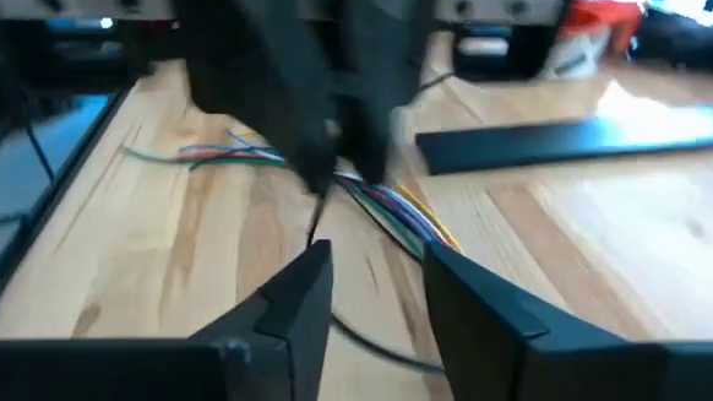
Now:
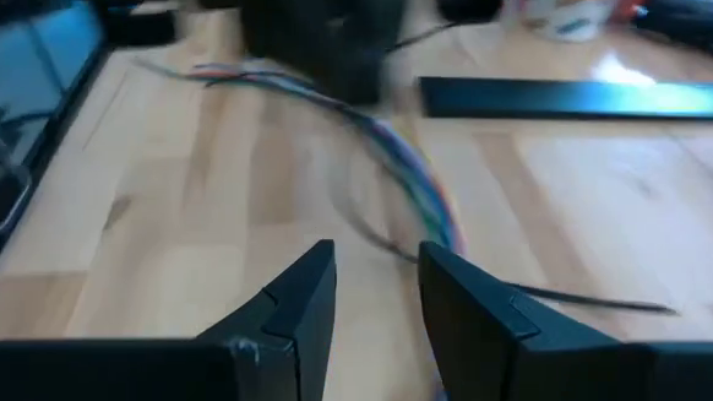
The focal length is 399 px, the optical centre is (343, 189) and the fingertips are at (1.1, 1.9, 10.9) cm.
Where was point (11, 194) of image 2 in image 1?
out of view
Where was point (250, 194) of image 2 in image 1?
[238, 284]
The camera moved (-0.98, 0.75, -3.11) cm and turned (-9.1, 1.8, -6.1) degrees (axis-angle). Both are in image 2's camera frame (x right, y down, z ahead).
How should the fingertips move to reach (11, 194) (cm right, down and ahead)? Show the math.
Same point in image 1: out of view, so can't triangulate
Estimated depth ~ 23.5 cm
Right of the camera ~ -19.8 cm
Down from the camera ~ 0.3 cm
Offset = (right, down, depth) - fingertips = (-19.8, 0.3, 23.5) - (1.1, 1.9, 10.9) = (-20.9, -1.6, 12.6) cm
Between the fingers? no
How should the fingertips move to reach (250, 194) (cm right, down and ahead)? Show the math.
Same point in image 1: (238, 284)
Lens distortion: small
Corrected for the turn = (238, 284) rotated by (9.1, -1.8, 6.1) degrees = (221, 208)
Disparity in x = 221 - 250 = -29 px
Pixels from centre = 221 - 343 = -122 px
Depth = (focal length * move right - pixels from centre * move ahead) / disparity = (399 * (-0.98) - (-122) * (-3.11)) / (-29) = (-391.02 - 379.42) / (-29) = -770.44 / (-29) = 26.6 cm
Right of the camera = (x - centre x) * depth / focal length = (250 - 343) * 26.6 / 399 = -6.2 cm
Down from the camera = (y - centre y) * depth / focal length = (194 - 189) * 26.6 / 399 = 0.3 cm
Offset = (right, down, depth) - fingertips = (-6.2, 0.3, 26.6) - (1.1, 1.9, 10.9) = (-7.3, -1.6, 15.7) cm
Between the fingers? no
